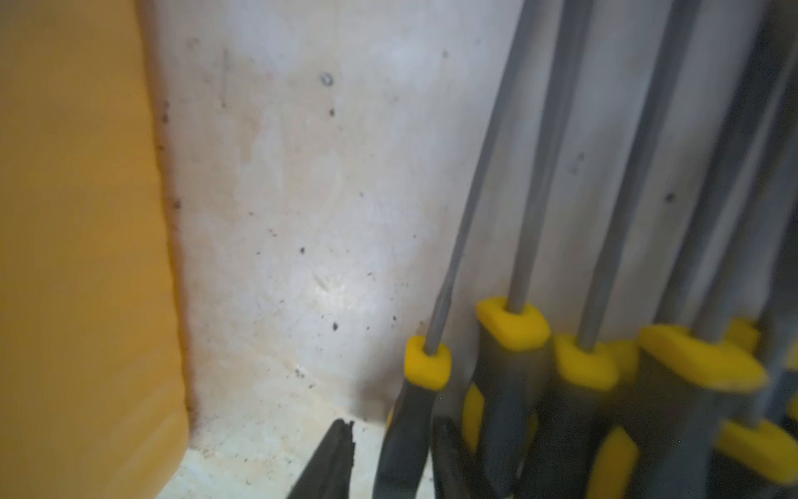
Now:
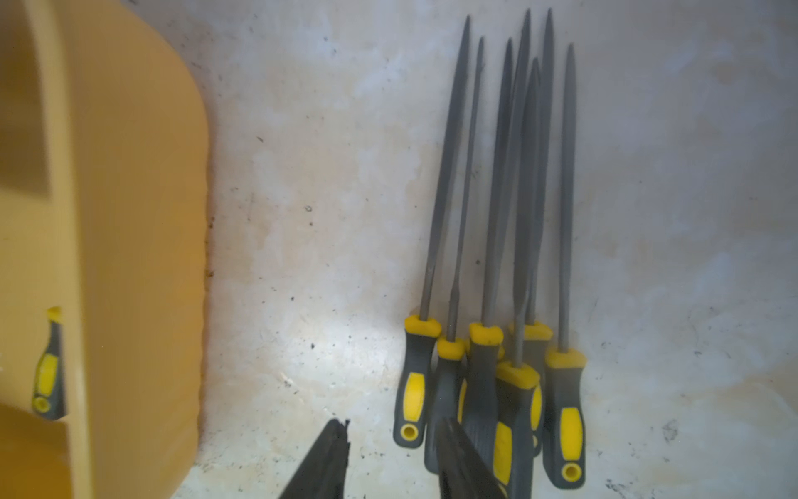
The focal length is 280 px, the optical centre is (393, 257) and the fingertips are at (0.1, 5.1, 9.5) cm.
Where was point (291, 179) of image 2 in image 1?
[293, 18]
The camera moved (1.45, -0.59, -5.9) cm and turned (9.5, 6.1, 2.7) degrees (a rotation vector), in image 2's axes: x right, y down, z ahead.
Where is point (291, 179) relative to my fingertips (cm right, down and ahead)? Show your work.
Same point in image 1: (293, 18)
Lens distortion: small
Corrected for the turn = (293, 18) rotated by (-9.5, -6.1, -2.7) degrees = (262, 86)
Disparity in y = 86 - 179 = -93 px
Pixels from centre = 86 - 257 = -171 px
Depth = (focal length * move down - pixels from centre * move ahead) / disparity = (280 * (-0.59) - (-171) * (-5.9)) / (-93) = (-165.2 - 1008.9) / (-93) = -1174.1 / (-93) = 12.6 cm
Right of the camera ~ -4.7 cm
Down from the camera ~ -3.3 cm
Offset = (right, down, depth) - fingertips = (-4.7, -3.3, 12.6) - (0.1, 5.1, 9.5) = (-4.8, -8.4, 3.1) cm
Would the fingertips close on that exact spot? no
